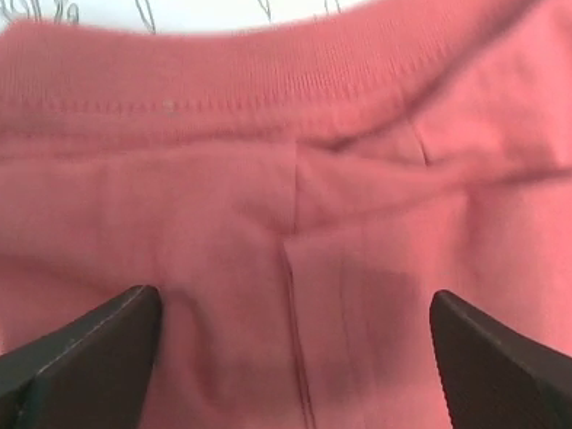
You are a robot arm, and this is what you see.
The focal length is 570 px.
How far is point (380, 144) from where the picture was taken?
Around 15.3 cm.
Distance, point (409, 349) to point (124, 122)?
Around 9.7 cm.
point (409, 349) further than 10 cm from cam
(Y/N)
Y
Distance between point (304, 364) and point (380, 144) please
6.3 cm or so.
